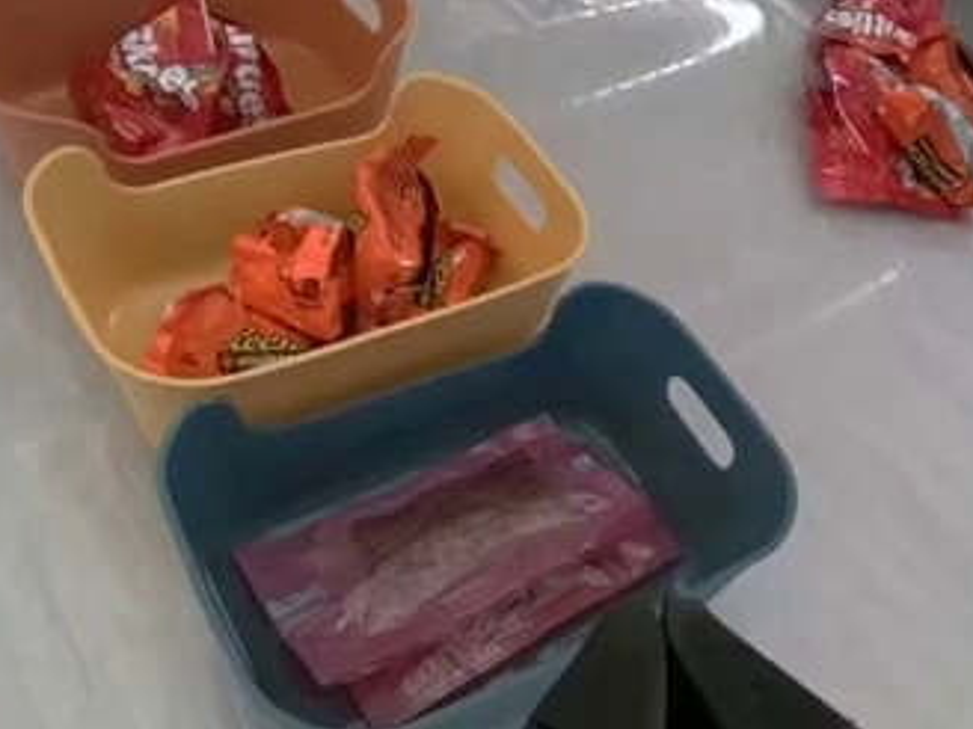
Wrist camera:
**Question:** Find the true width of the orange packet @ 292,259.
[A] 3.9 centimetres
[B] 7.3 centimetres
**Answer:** [A]

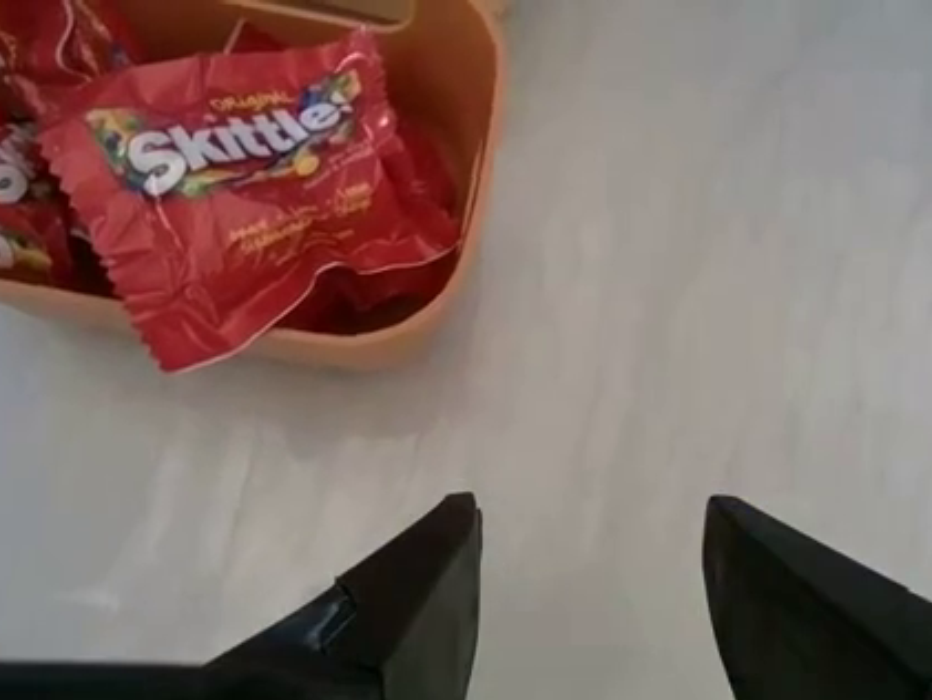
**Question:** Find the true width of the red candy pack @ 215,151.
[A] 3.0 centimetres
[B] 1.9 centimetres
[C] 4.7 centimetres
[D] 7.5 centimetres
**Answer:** [D]

